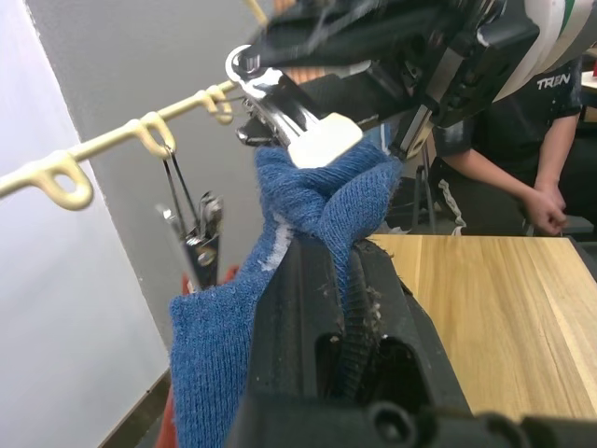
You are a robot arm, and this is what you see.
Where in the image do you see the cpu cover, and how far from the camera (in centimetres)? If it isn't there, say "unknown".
unknown

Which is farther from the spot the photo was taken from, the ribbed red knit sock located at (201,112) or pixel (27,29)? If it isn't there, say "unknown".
unknown

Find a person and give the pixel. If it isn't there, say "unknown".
(504,168)

